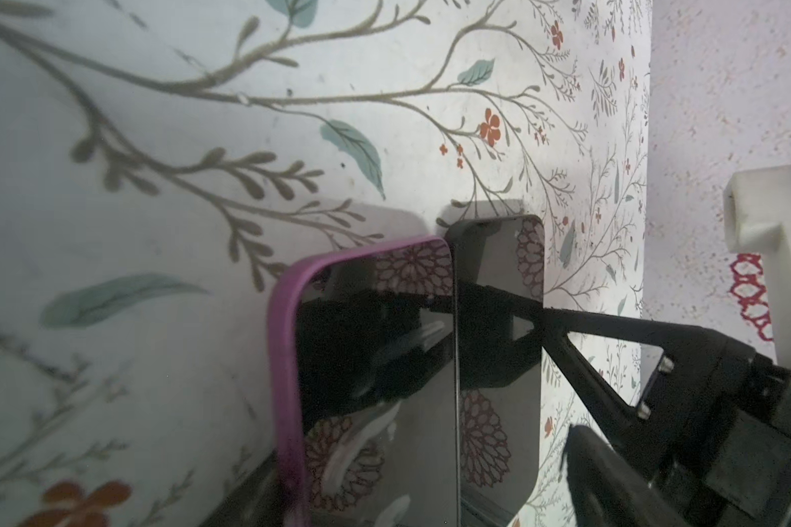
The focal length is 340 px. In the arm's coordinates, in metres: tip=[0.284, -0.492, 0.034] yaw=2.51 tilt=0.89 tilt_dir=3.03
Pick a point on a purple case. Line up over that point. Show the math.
Purple case: at (366, 371)
Spot straight below the gripper: (396, 419)
Offset right in the image: about -0.012 m
Offset up in the image: about 0.018 m
Image right, in the arm's axes = (cos(yaw), sin(yaw)) = (cos(2.51), sin(2.51)) = (-0.807, 0.590)
Image up, in the arm's axes = (-sin(yaw), cos(yaw)) = (-0.590, -0.807)
Move = offset right * image right + offset up * image up = -0.012 * (-0.807, 0.590) + 0.018 * (-0.590, -0.807) = (-0.001, -0.022) m
New position = tip + move = (0.284, -0.492) + (-0.001, -0.022) = (0.283, -0.514) m
Length of the move = sqrt((-0.001)^2 + (-0.022)^2) = 0.022 m
Lined up before moving (within 0.02 m)? 0.022 >= 0.02, so no
